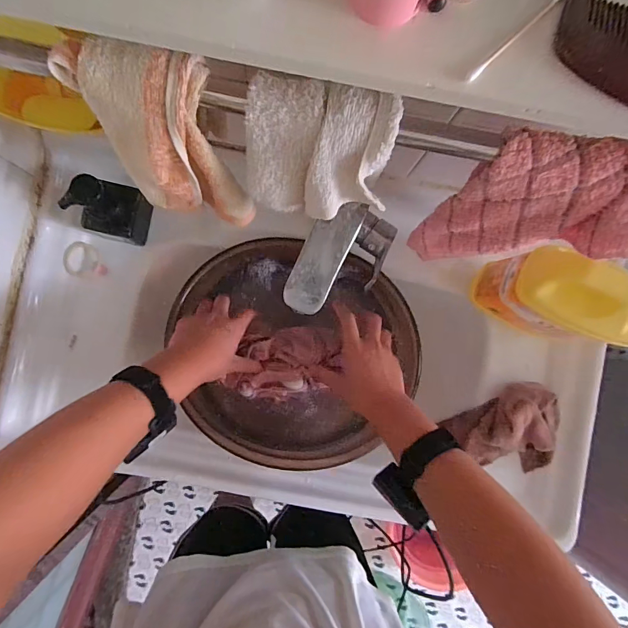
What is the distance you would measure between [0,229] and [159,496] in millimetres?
1020

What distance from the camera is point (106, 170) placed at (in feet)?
1.86

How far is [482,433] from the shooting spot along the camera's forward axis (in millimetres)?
568

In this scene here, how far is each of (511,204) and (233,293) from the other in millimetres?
362

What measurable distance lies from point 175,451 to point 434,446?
13.10 inches

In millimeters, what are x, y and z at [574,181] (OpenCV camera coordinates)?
(176, -90, 281)

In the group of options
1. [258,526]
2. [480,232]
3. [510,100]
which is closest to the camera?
[510,100]

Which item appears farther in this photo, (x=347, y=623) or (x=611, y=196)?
(x=347, y=623)

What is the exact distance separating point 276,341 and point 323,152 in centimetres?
32.6

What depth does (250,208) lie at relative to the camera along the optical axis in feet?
1.33

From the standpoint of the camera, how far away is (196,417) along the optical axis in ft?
1.64

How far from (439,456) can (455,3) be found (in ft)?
1.20

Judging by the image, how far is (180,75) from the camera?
0.808 feet

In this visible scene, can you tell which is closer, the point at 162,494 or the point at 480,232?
the point at 480,232

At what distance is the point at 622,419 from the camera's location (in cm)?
127.3

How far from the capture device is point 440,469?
0.40 meters

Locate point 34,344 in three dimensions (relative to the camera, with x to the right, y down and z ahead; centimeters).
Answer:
(-38.2, 4.2, 51.2)

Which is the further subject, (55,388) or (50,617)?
(50,617)

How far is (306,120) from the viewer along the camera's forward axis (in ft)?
0.86

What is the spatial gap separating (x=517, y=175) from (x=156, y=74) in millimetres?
250

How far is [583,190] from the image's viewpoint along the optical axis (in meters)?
0.28

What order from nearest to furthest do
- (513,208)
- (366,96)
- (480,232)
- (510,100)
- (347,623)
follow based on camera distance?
1. (510,100)
2. (366,96)
3. (513,208)
4. (480,232)
5. (347,623)

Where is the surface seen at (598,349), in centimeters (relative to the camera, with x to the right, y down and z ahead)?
(38.3, 4.9, 55.5)
